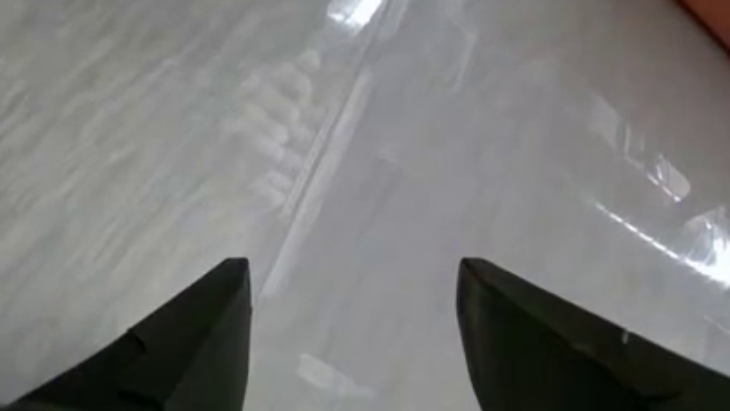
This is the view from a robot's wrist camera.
The depth of pixel (390, 221) is 9.1 in.
Along the optical axis, pixel (283, 4) lies beyond pixel (29, 258) by 3.3 in.
Along the optical axis, pixel (408, 57) lies beyond pixel (441, 359) by 1.8 in.
Pixel (441, 359) and pixel (29, 258) are 5.7 in apart.
The camera sees pixel (290, 219) at a depth of 8.2 in.
From where the picture was taken, pixel (125, 75) is about 7.5 in away.
